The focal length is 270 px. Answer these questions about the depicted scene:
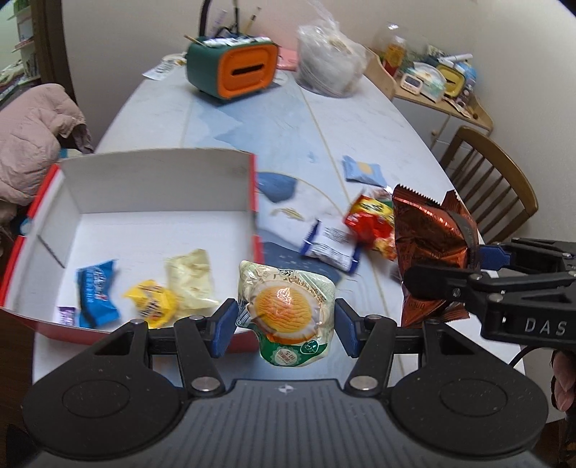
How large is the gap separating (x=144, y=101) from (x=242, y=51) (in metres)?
0.276

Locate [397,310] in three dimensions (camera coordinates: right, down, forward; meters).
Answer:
(0.157, 0.098, 0.345)

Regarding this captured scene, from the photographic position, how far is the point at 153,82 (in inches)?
23.95

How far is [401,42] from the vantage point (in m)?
0.711

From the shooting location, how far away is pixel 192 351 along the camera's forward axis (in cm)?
7.7

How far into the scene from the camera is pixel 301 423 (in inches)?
1.86

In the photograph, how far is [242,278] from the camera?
14.7cm

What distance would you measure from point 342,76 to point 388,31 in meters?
0.447

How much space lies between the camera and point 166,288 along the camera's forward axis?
0.275 metres

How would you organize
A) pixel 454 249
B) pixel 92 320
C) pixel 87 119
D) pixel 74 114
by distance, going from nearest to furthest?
pixel 454 249, pixel 92 320, pixel 74 114, pixel 87 119

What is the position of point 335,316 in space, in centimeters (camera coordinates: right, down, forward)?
(2.6, 3.9, 13.3)

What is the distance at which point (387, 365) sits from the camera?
0.067 meters

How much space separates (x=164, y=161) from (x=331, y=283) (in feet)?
0.873

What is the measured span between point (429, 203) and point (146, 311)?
0.282 m

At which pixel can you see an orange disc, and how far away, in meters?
(288, 306), 0.131 meters

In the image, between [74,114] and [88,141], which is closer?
[74,114]

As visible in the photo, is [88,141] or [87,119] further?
[87,119]

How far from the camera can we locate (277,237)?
0.379 m

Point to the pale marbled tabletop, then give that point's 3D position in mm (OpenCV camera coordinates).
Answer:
[360, 119], at (196, -315, 636)
